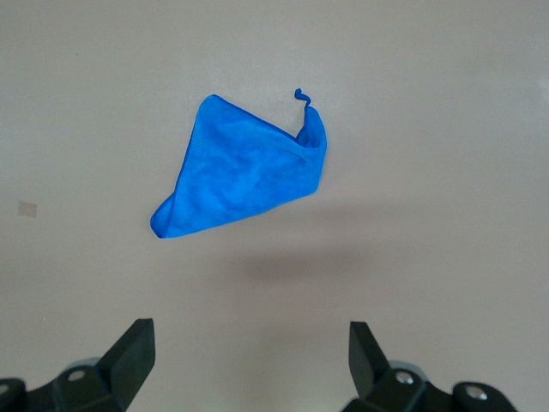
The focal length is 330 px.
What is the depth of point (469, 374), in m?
0.59
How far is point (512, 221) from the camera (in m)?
0.55
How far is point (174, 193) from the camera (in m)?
0.54
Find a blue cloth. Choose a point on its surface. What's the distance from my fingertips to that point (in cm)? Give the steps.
Where the fingertips would meet: pixel (254, 328), depth ≈ 16.4 cm
Blue cloth: pixel (244, 167), depth ≈ 52.5 cm
Forward = object depth − fingertip depth = 52.5 − 16.4 = 36.1 cm
Right of the fingertips ≈ -3.9 cm
Down from the fingertips ≈ -12.2 cm
Straight-line distance = √(forward² + right² + down²) = √(36.1² + (-3.9)² + (-12.2)²) = 38.3 cm
